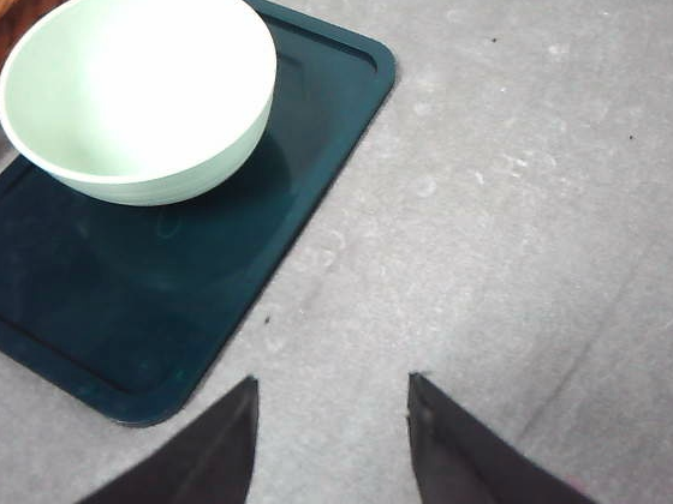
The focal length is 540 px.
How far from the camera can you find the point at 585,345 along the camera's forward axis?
266 millimetres

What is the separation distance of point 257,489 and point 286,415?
33 millimetres

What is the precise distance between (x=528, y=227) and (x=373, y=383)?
0.401 ft

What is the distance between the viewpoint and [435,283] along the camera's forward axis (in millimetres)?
281

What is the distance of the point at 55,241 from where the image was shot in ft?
0.940

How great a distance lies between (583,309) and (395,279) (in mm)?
95

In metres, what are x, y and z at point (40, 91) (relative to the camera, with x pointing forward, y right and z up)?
(0.276, -0.150, 0.081)

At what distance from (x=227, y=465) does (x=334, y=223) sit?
0.209 metres

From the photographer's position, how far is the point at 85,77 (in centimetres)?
29.9

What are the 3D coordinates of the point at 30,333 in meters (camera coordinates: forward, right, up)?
(0.263, -0.148, -0.039)

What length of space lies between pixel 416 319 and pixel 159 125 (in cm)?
18.4

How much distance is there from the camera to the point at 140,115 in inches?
12.41

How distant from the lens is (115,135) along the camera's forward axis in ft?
1.007

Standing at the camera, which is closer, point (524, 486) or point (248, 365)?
point (524, 486)

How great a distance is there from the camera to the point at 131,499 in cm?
7.4

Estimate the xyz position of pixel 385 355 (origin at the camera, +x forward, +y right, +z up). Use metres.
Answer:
(0.263, 0.024, -0.051)

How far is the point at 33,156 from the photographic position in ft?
0.785

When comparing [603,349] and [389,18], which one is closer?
[603,349]

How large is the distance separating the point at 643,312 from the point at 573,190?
7.6 centimetres

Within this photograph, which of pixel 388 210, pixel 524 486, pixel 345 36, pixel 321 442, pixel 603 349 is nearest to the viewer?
pixel 524 486

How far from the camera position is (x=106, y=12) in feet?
0.966

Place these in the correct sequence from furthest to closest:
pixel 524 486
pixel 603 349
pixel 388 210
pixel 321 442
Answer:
pixel 388 210 > pixel 603 349 > pixel 321 442 > pixel 524 486

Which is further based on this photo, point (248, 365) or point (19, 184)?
point (19, 184)
